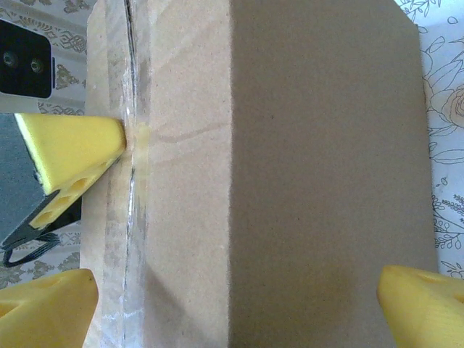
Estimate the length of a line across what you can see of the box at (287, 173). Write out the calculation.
True span ≈ 18.2 cm
Opposite edges: (107, 173), (430, 173)
Apparent span = 430 − 107 = 323 px
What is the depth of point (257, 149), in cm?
7.3
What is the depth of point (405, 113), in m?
0.149
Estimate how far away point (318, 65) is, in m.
0.094
